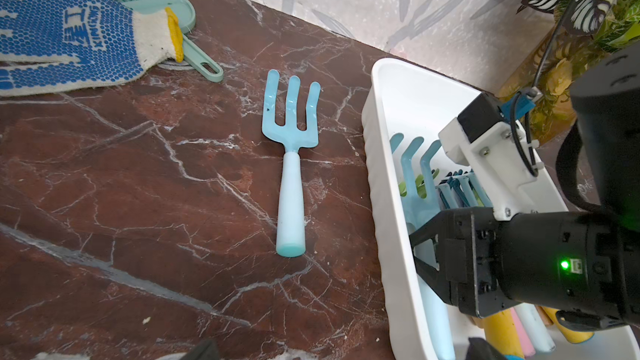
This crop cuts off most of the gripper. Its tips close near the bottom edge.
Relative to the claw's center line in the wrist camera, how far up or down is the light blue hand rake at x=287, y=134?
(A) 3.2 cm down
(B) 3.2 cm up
B
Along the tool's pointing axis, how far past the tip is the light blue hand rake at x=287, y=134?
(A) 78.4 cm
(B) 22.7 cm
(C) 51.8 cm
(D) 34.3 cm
B
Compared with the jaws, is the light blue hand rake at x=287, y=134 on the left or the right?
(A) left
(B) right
A
